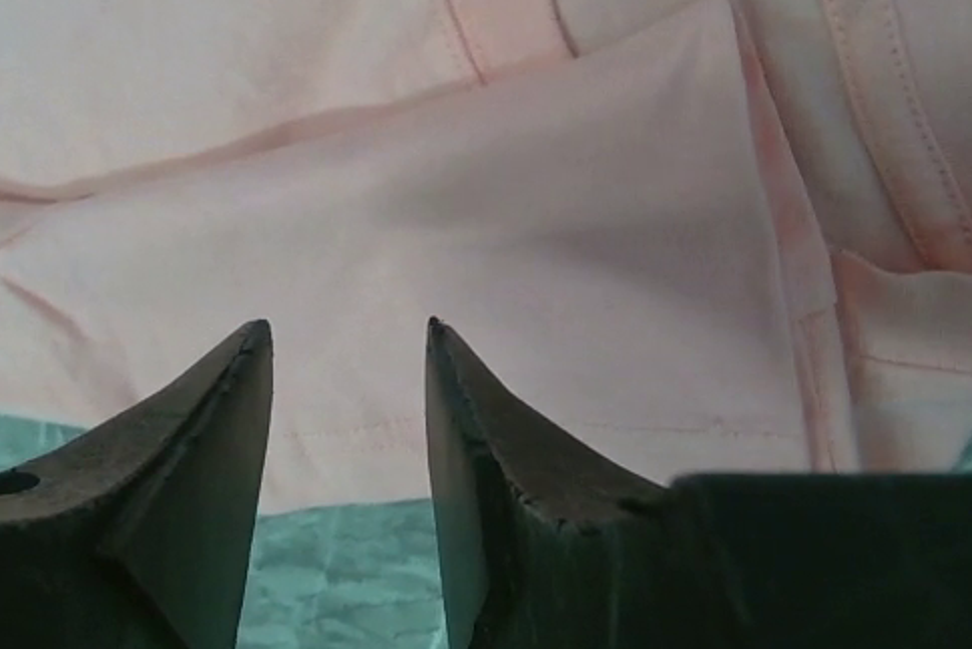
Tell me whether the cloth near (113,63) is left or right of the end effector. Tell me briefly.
Looks like left.
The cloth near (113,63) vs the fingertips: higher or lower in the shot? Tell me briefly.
In the shot, the cloth near (113,63) appears higher than the fingertips.
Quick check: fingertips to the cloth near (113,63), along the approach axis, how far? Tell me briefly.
Around 95 millimeters to go.
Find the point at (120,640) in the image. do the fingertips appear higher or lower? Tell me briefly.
The fingertips are higher in the image.
